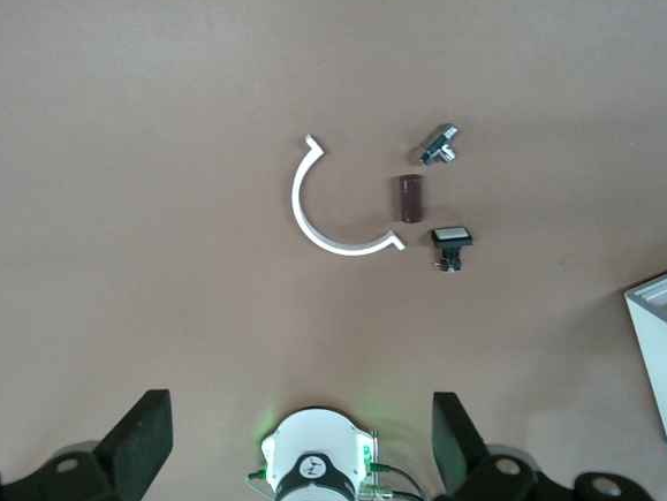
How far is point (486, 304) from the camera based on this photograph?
0.679 meters

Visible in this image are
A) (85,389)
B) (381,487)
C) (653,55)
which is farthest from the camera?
(381,487)

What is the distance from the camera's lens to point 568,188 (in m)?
0.616

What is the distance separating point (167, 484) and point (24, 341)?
13.92 inches

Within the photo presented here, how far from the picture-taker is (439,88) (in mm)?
566

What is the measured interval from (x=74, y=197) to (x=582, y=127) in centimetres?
69.1

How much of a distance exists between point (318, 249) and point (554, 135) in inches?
13.88

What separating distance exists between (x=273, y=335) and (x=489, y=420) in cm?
39.7

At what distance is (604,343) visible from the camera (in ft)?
2.326

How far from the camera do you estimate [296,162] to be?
596 mm

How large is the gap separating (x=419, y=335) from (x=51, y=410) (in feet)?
2.039

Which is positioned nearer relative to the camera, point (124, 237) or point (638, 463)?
point (124, 237)

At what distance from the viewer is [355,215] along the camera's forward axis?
0.624 meters

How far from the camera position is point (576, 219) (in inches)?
24.90

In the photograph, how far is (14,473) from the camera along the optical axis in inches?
30.87

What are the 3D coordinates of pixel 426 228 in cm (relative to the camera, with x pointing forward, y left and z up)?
(63.3, -13.2, 3.1)

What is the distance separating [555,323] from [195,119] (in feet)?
1.992

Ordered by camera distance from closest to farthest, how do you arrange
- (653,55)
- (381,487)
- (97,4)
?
(97,4) → (653,55) → (381,487)

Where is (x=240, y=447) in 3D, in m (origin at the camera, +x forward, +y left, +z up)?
(0.771, 0.162, -0.342)

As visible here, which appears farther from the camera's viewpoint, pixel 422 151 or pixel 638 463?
pixel 638 463

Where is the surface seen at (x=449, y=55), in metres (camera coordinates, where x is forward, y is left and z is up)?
(0.552, -0.144, 0.242)

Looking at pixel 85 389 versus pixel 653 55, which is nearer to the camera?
pixel 653 55

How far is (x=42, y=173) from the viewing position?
1.950 feet
